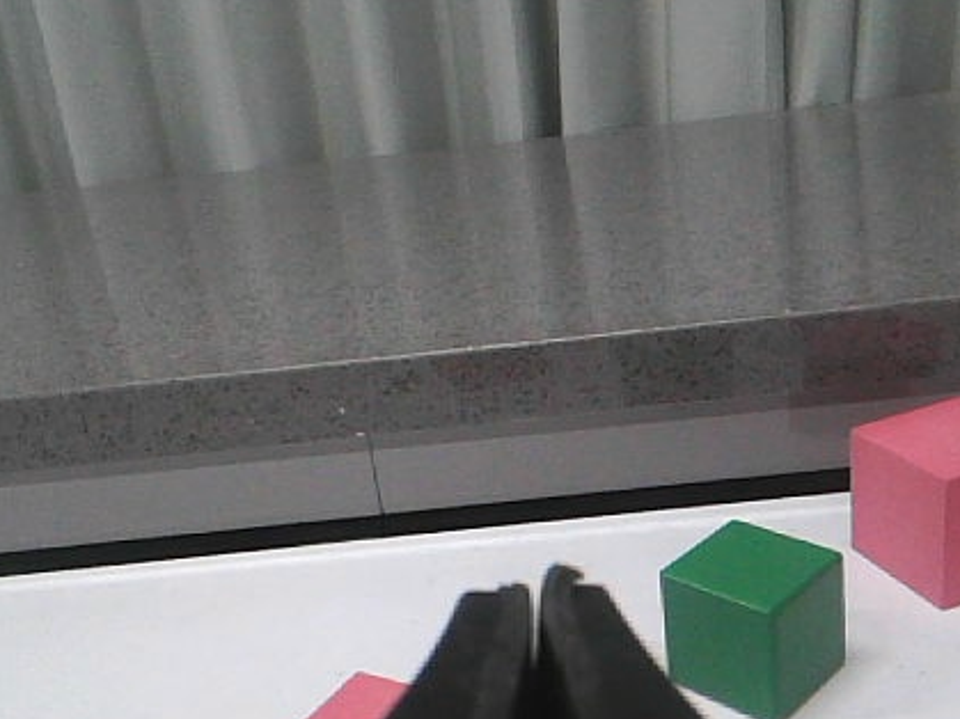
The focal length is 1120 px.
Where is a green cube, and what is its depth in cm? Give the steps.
Position in the image: (750, 598)
Edge pixels: (662, 593), (844, 650)
Apparent size = √((844 - 662)² + (650 - 593)²) = 191 px
Actual size ≈ 7.3 cm
Depth = focal length · actual size / apparent size = 1120 · 7.3 / 191 = 42.8 cm
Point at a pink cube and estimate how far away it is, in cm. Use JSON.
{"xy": [954, 479], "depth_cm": 44.2}
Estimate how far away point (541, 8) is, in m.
1.097
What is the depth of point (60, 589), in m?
0.566
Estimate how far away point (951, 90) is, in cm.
108.9
